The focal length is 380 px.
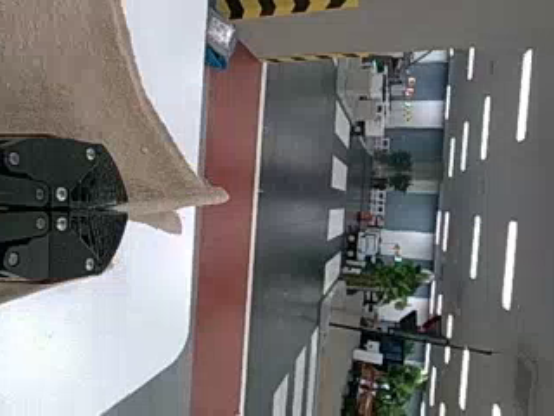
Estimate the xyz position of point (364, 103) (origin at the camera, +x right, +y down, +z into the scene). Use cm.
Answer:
(184.0, -223.1, 811.1)

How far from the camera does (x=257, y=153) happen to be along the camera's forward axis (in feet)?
10.32

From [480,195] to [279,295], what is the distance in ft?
19.15

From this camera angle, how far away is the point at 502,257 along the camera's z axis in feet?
20.00

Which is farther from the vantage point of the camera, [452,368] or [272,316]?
[452,368]

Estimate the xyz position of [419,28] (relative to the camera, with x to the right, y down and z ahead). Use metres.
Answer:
(0.822, -1.039, 2.216)

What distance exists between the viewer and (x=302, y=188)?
4.68m

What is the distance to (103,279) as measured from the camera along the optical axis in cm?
34.5

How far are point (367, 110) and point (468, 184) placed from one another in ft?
10.89

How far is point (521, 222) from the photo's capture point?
212.34 inches

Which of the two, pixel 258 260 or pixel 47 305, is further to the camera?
pixel 258 260

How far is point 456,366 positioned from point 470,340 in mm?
1136

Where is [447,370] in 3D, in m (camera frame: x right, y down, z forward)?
(4.192, 4.005, 9.533)

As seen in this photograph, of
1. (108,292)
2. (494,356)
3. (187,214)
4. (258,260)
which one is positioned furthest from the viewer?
(494,356)

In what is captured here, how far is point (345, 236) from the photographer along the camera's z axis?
8.74 m

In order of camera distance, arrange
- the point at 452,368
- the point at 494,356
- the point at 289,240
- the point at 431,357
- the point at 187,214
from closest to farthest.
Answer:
the point at 187,214 < the point at 289,240 < the point at 494,356 < the point at 452,368 < the point at 431,357

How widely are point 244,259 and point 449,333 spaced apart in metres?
8.80

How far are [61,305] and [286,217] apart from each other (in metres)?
3.81

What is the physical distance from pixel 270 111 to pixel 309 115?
144.4cm

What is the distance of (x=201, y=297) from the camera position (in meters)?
2.45

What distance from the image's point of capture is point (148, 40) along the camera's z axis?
377 millimetres

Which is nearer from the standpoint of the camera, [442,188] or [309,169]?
[309,169]

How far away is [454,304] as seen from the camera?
9.61 meters
